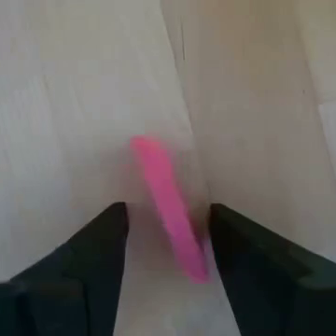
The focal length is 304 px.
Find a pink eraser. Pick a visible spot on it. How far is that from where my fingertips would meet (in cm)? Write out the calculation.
Where the fingertips would meet: pixel (173, 219), depth ≈ 10.9 cm
Pink eraser: pixel (159, 186), depth ≈ 9.7 cm
Forward = object depth − fingertip depth = 9.7 − 10.9 = -1.2 cm
Right of the fingertips ≈ -0.6 cm
Down from the fingertips ≈ -1.2 cm
Distance = √(forward² + right² + down²) = √((-1.2)² + (-0.6)² + (-1.2)²) = 1.8 cm
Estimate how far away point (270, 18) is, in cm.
9.7
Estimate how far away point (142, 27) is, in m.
0.10
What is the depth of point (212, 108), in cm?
9.7
